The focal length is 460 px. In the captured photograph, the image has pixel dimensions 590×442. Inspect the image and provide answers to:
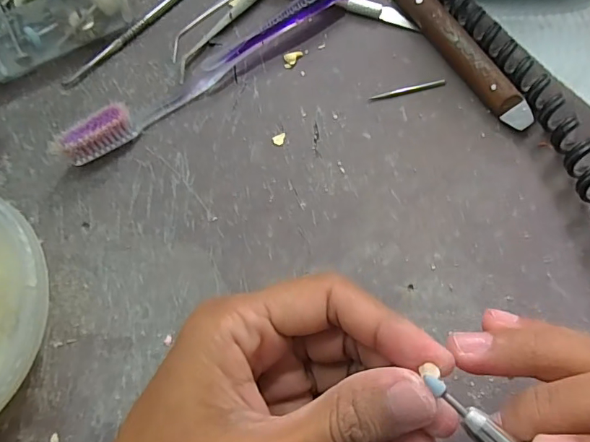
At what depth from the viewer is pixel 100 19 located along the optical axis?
0.824 feet

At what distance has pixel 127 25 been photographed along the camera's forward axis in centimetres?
25.4

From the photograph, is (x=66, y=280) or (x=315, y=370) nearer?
(x=315, y=370)

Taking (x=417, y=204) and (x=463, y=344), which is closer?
(x=463, y=344)

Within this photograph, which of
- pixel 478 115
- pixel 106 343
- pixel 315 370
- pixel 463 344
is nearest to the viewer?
pixel 463 344

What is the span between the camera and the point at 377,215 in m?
0.220

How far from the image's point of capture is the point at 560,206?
216 millimetres

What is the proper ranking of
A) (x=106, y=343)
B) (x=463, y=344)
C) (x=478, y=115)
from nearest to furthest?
(x=463, y=344) → (x=106, y=343) → (x=478, y=115)

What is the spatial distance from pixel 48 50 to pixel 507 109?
0.244 meters

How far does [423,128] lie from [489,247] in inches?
2.69

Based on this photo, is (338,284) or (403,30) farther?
(403,30)

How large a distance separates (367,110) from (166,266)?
0.416 ft

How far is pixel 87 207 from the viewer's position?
22.7 centimetres

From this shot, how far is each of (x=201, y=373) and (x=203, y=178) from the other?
0.355 ft

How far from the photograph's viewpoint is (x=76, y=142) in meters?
0.217

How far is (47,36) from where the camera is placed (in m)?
0.246

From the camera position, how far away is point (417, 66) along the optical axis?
9.53 inches

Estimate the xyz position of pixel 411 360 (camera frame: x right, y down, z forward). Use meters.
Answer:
(0.036, 0.042, 0.142)

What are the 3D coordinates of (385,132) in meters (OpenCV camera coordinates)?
(0.048, -0.046, 0.232)

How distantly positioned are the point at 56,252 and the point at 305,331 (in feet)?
0.438

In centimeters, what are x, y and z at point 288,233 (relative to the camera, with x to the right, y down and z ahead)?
(-0.3, 0.6, 22.0)

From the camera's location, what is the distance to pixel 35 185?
0.759 feet

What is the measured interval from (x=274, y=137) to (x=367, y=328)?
0.119 meters
